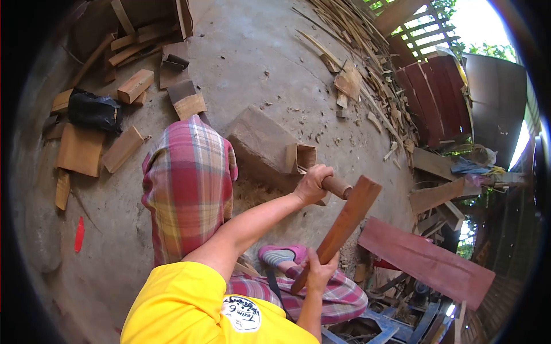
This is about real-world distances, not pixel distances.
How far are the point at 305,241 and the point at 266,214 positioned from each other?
1.828ft

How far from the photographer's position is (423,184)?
1.948 metres

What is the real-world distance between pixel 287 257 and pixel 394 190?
4.189ft

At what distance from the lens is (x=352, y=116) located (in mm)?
1004

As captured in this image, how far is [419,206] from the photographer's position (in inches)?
69.03

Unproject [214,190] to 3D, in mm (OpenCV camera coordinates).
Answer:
(-77, 17, 200)

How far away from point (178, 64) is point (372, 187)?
2.405 ft

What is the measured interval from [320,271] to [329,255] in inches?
1.66

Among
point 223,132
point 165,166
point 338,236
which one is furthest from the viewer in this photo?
point 223,132

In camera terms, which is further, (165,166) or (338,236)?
(338,236)

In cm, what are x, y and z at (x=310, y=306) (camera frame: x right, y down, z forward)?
(7.5, 31.1, 33.2)

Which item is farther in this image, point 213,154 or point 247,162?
point 247,162

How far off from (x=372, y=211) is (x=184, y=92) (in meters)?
1.328

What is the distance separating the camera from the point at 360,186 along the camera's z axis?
1.031 feet

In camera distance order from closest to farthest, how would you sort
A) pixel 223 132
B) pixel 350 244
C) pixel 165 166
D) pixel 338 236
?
pixel 165 166
pixel 338 236
pixel 223 132
pixel 350 244

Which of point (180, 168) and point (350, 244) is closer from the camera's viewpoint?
point (180, 168)

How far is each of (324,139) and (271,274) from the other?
691 mm

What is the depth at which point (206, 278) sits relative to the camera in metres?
0.169

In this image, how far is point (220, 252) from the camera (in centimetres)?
23.4

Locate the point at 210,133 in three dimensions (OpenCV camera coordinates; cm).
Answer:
(-8.0, -4.9, 18.8)

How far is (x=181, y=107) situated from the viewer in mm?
506

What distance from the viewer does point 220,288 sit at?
0.177 meters

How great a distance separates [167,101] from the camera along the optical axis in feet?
1.659
